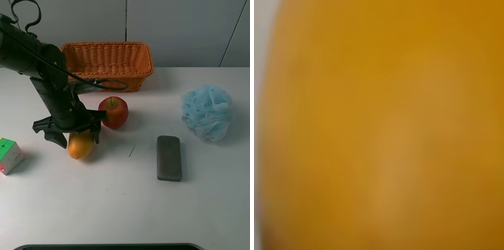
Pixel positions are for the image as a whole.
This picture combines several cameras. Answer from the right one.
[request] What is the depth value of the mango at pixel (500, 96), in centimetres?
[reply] 7.9 centimetres
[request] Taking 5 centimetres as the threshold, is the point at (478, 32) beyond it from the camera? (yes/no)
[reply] yes
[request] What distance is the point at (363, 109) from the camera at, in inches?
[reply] 3.3 inches
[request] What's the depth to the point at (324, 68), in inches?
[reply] 3.5 inches
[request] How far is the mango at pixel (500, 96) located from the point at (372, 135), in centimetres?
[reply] 1.5 centimetres
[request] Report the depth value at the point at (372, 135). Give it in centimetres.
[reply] 8.4 centimetres
